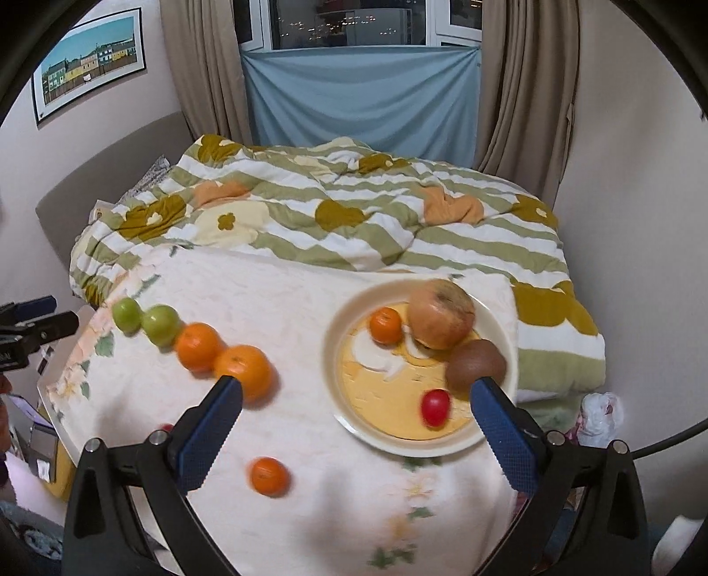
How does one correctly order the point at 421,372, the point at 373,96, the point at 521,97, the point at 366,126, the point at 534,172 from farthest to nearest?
the point at 366,126
the point at 373,96
the point at 534,172
the point at 521,97
the point at 421,372

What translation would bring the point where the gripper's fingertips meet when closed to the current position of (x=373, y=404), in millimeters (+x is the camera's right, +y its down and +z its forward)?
(17, 59, 115)

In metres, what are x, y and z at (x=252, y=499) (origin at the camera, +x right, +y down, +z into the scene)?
(-0.093, 0.179, 0.187)

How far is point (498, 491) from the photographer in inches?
6.78

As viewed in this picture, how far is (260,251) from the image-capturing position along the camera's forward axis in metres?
0.685

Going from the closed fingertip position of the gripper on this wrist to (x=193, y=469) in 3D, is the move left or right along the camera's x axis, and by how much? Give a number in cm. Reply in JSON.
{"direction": "left", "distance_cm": 5.0}

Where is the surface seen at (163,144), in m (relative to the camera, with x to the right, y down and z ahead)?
(-1.122, -0.931, 1.097)

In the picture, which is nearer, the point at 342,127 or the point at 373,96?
the point at 373,96

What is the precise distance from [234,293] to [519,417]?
0.362 metres

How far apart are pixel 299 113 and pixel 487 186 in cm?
110.5

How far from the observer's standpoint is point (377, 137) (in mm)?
1288

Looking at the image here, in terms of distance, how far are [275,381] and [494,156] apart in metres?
1.315

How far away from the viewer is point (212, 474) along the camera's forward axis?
7.84 inches

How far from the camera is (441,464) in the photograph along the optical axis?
206 mm

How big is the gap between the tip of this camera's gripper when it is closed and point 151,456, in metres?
0.097

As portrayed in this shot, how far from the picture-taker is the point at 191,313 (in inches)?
13.09

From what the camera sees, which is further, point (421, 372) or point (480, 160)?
point (480, 160)

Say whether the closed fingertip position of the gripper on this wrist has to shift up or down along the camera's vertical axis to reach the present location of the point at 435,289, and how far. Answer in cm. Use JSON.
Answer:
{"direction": "up", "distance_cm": 4.9}

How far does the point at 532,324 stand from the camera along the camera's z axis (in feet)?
1.375

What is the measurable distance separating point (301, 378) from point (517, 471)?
0.236 m

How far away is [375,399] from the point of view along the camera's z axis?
0.248 m

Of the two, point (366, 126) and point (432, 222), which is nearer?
point (432, 222)

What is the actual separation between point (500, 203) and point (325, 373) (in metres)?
0.870

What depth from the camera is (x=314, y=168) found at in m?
0.967

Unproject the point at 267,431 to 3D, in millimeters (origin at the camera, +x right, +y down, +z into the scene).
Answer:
(-84, 124, 233)

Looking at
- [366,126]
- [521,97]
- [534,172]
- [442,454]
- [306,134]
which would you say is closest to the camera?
[442,454]

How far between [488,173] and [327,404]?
4.332 feet
